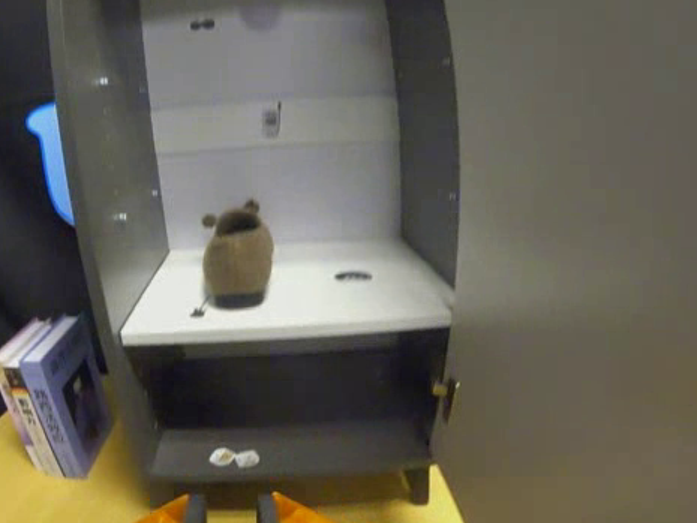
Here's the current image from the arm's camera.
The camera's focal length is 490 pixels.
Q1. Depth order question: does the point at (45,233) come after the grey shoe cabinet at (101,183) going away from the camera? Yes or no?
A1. Yes

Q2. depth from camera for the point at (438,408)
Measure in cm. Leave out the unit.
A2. 51.6

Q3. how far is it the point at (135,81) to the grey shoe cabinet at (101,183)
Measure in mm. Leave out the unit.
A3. 228

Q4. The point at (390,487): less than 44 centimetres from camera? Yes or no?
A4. No

